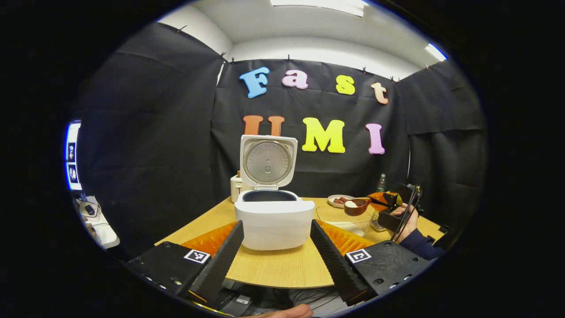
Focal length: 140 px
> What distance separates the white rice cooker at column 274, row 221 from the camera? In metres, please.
0.310 metres.
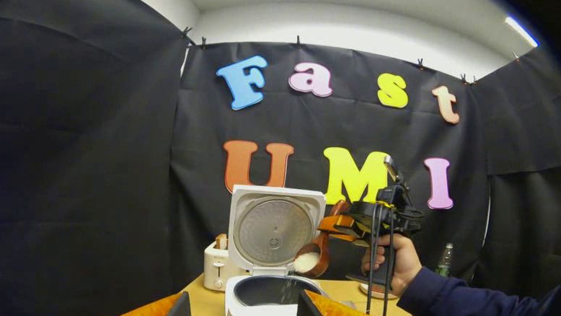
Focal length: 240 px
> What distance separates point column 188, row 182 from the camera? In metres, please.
0.916 metres.
